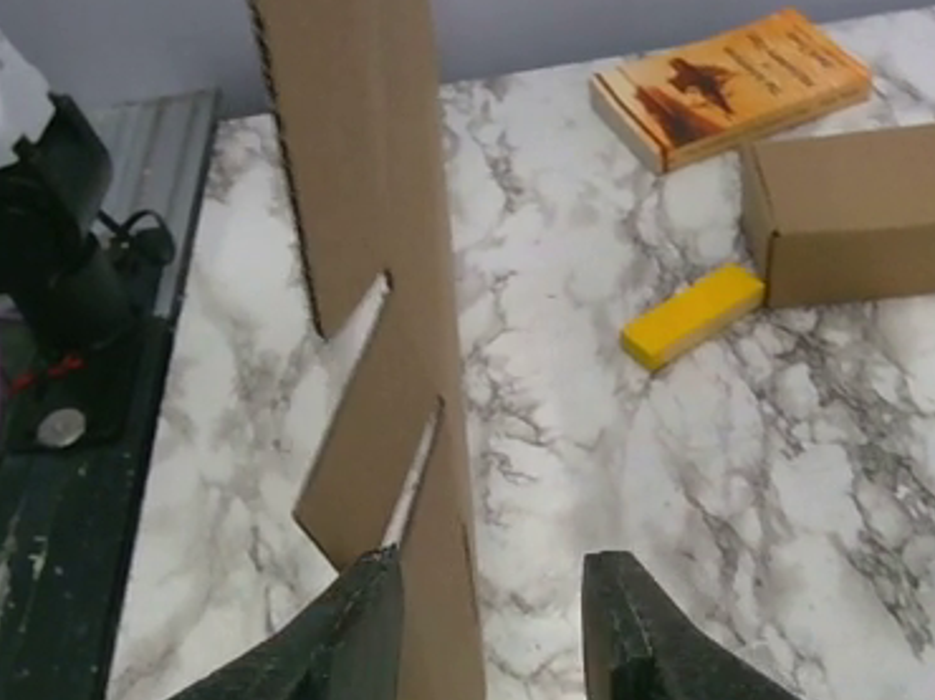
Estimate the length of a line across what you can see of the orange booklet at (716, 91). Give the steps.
True size ~ 17.8 cm
Opposite edges: (615, 128), (839, 48)
Size in pixels = sqrt((839 - 615)**2 + (128 - 48)**2) = 238 px
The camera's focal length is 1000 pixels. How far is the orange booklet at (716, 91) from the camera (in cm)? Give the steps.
Distance = focal length * true size / size in pixels = 1000 * 17.8 / 238 = 74.8 cm
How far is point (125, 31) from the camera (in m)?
0.79
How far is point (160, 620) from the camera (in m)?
0.50
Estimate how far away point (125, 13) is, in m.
0.78
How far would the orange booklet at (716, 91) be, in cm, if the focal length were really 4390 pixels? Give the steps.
Distance = focal length * true size / size in pixels = 4390 * 17.8 / 238 = 328.3 cm
